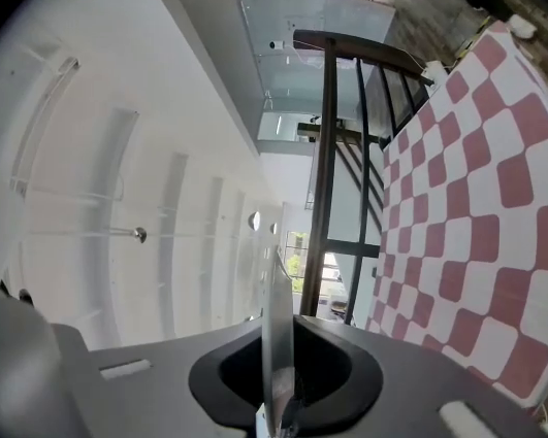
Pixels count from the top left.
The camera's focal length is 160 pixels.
Q1. How far would I have to move to get from the point at (242,138) to the point at (403,137) in a straight line? Use cm.
A1. 252.3 cm

Q2. How far would I have to move to get from the point at (400,291) to the point at (399,250) in a straight line? Use cm.
A2. 12.7 cm

Q3. How far would I have to move to get from the point at (340,156) to the point at (416,145) in a straight line? Use cm.
A3. 200.9 cm

